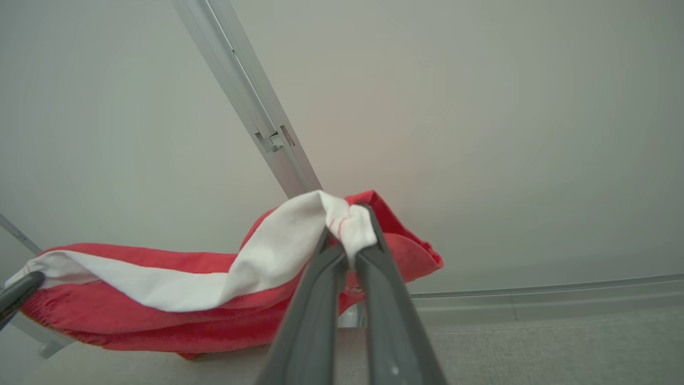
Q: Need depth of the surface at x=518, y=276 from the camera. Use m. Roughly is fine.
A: 0.46 m
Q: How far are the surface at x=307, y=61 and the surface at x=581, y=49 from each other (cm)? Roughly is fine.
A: 31 cm
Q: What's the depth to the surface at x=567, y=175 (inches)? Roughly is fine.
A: 14 in
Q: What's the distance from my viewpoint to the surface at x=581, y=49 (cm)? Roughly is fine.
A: 27 cm
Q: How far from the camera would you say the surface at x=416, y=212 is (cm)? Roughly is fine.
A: 44 cm
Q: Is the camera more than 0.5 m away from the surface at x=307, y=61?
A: no
